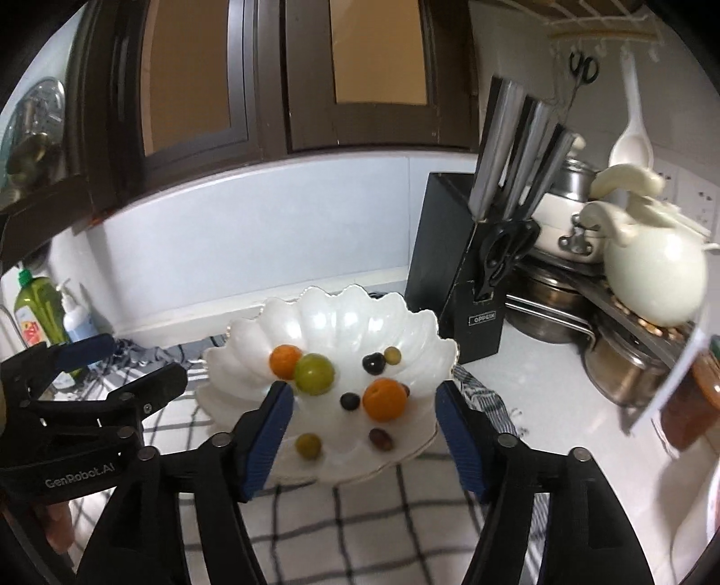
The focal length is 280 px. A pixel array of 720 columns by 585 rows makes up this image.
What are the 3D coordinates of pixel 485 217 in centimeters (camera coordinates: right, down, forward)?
(11.3, -8.7, 23.2)

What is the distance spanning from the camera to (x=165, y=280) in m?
0.368

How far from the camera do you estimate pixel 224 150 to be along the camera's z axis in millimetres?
407

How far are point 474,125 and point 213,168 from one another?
494 millimetres

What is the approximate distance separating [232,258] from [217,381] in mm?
198

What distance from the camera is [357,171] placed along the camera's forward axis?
0.368 m

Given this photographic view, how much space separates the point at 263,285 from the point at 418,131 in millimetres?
377

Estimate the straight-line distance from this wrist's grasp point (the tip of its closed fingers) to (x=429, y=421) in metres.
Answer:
0.136

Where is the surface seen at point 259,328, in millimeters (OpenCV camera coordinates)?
(-142, 25, 359)

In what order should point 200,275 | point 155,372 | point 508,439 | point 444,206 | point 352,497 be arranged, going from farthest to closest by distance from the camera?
point 200,275, point 444,206, point 352,497, point 155,372, point 508,439

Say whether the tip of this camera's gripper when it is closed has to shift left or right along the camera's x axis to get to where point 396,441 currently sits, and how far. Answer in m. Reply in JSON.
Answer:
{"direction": "right", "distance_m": 0.030}

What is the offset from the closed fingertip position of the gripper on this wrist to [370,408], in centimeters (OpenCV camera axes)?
(0.5, 6.3, 13.9)

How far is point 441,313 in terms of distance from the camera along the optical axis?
0.332 metres

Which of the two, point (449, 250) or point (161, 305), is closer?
point (449, 250)

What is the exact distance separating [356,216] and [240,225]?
0.175m

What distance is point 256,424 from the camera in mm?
84

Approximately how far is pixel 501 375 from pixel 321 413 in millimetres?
234

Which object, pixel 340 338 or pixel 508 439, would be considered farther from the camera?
pixel 340 338

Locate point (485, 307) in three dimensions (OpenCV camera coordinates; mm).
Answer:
(149, -3, 318)

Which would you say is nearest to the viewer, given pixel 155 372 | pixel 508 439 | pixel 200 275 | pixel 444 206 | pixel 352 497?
pixel 508 439

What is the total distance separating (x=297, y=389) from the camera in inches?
12.62

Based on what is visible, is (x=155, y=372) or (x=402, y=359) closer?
(x=155, y=372)

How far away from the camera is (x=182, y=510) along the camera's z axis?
0.180 m

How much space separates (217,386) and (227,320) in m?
0.173

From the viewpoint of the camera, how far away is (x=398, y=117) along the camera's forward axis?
1.283ft

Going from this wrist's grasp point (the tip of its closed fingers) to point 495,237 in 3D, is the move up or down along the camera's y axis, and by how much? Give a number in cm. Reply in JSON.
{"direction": "up", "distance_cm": 10.0}

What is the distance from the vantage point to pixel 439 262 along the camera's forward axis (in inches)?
12.41
